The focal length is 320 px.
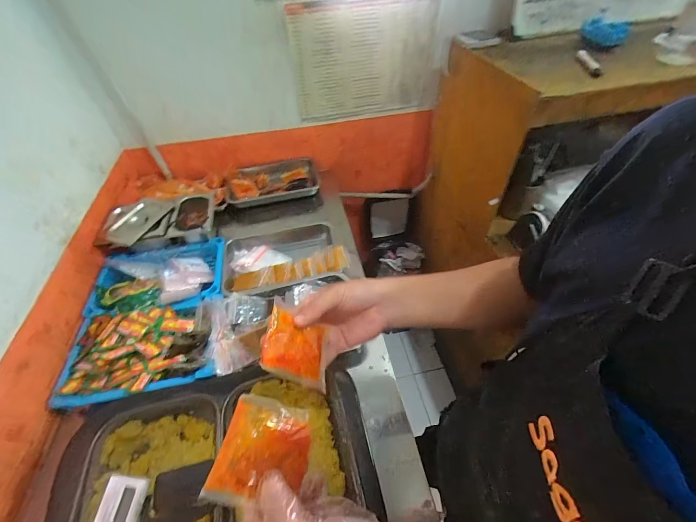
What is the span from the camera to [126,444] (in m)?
0.543

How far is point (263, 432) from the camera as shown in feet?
0.950

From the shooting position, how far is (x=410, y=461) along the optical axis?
54.6cm

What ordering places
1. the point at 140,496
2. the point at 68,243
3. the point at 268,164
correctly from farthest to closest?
the point at 268,164
the point at 68,243
the point at 140,496

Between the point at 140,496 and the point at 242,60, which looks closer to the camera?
the point at 140,496

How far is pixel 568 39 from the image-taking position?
0.900 metres

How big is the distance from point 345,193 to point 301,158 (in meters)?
0.218

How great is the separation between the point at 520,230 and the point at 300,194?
26.25 inches

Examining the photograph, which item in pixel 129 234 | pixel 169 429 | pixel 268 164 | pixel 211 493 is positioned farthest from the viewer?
pixel 268 164

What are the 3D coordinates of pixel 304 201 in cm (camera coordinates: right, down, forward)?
(-14.3, -19.6, 104.9)

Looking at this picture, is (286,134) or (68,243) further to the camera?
(286,134)

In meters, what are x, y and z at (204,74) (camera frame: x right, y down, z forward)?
(-0.529, -0.688, 1.166)

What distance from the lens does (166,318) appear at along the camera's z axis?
701 millimetres

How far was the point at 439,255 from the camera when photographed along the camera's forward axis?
4.815 feet

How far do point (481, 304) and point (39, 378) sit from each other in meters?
0.794

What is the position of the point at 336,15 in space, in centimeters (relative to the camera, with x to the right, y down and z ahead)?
(-2.6, -54.1, 69.6)

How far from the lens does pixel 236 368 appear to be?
619mm

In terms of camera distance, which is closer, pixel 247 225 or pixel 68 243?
pixel 68 243

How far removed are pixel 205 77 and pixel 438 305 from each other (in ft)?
4.122

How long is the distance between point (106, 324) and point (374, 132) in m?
0.896

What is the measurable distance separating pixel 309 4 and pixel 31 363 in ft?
3.267

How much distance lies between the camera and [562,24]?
0.874 metres

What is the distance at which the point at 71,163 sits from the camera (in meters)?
0.819
